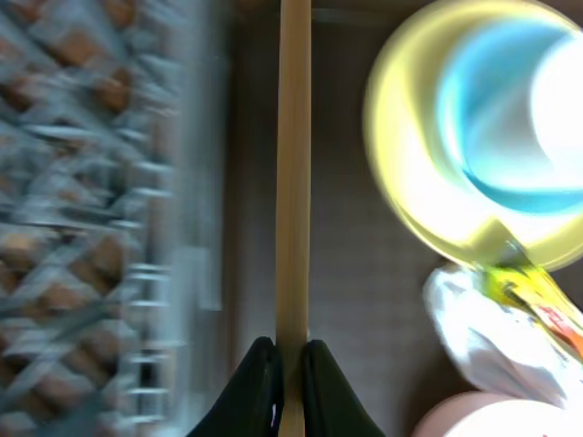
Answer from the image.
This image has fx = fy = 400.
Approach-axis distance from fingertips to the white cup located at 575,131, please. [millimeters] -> Along the gripper's pointing direction, the white cup located at 575,131 lies ahead of the fingertips by 113 millimeters.
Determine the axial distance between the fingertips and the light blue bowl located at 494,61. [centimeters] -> The forward distance from the fingertips along the approach axis to the light blue bowl located at 494,61 is 19 centimeters.
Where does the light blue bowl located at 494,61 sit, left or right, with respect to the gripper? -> The light blue bowl located at 494,61 lies to the gripper's right.
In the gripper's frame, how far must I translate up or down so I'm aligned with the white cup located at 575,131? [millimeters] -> The gripper's vertical error to the white cup located at 575,131, expressed in its own frame, is 28 millimeters up.
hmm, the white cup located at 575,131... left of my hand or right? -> Measured against the claw, the white cup located at 575,131 lies right.
